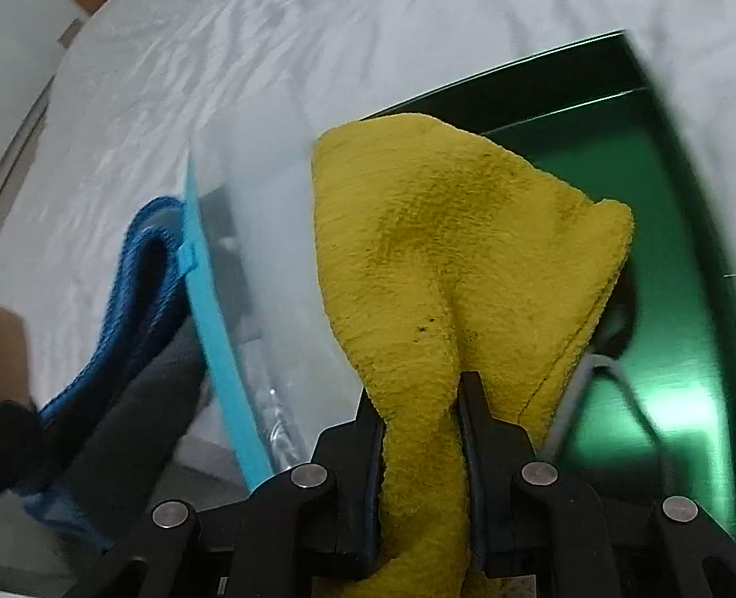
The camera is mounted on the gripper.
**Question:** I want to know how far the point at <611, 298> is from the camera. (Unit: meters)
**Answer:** approx. 0.148 m

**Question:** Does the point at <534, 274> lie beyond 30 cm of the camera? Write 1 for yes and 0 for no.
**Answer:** 0

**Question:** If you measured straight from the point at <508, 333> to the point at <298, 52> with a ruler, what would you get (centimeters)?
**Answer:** approx. 32.2 cm

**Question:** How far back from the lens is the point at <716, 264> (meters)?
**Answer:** approx. 0.111 m

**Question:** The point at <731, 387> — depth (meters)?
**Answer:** approx. 0.109 m

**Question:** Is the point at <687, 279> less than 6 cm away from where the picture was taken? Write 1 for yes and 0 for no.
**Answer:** 0

